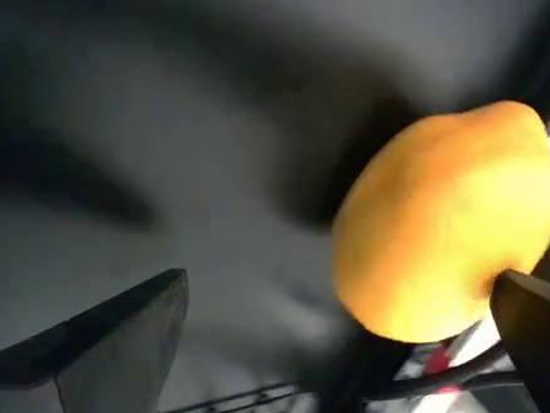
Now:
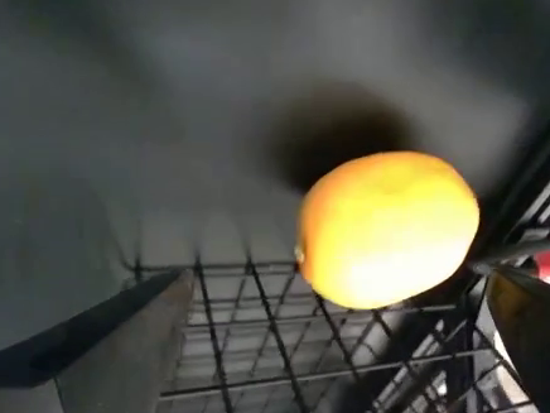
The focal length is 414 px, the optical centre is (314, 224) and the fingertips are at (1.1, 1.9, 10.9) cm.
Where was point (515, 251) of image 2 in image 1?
[408, 393]
